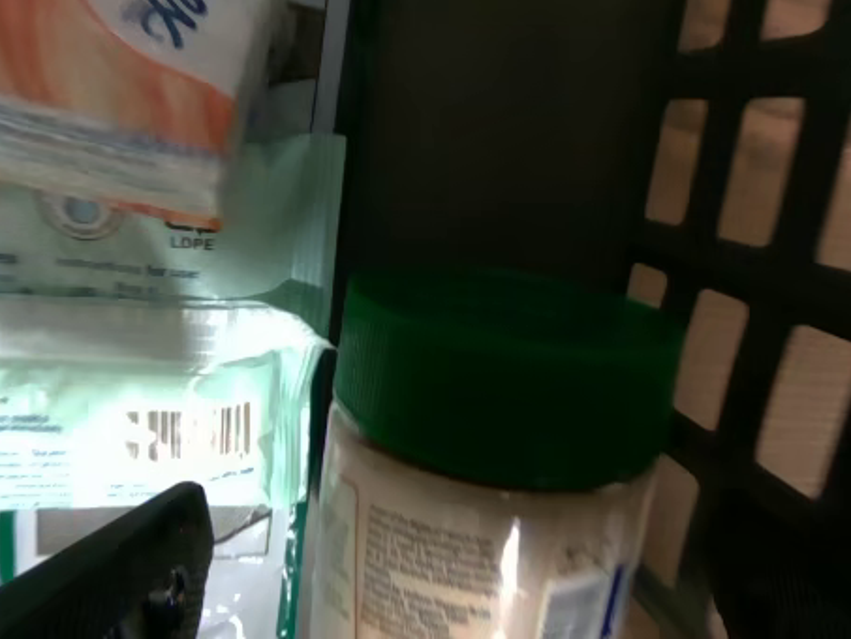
Check whether the end effector's approach axis comes within 3.9 centimeters of the jar. (yes/no) -> yes
the small barcode at (x=575, y=604) less than 2 centimeters from the end effector fingertips
(yes/no) -> no
How far is the jar beyond where the jaws currently end, along the gripper axis? Answer in a sentence. -> Ignoring sideways offset, the jar is ahead of the fingertips along the approach axis by 0.6 centimeters.
